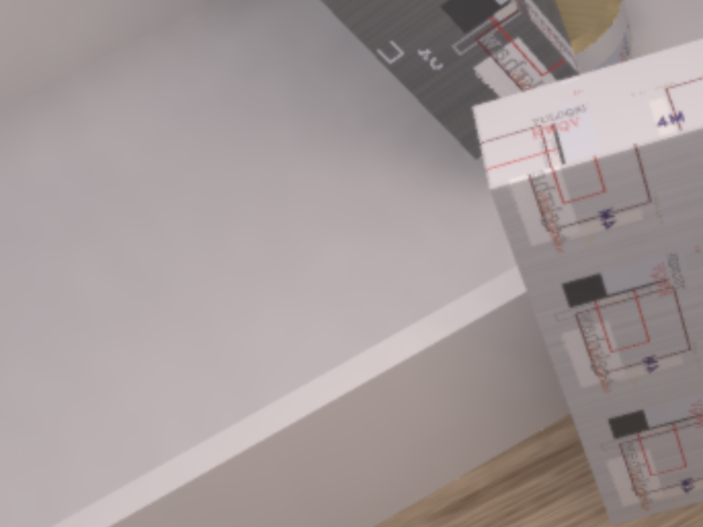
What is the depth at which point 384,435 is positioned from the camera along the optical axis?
23.38 inches

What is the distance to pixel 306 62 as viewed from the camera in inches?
32.94

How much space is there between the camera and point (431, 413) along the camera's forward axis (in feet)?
1.96

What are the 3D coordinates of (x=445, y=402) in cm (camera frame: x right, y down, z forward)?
(3.6, 5.3, 59.6)

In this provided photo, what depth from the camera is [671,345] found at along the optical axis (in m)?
0.52

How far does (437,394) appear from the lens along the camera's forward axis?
592mm

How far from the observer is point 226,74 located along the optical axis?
0.85 meters

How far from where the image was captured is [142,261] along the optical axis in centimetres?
76.9

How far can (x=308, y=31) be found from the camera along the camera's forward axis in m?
0.85

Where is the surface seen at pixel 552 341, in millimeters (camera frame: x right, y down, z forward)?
(66, 25, 513)

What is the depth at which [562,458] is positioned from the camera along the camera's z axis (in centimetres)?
61.5
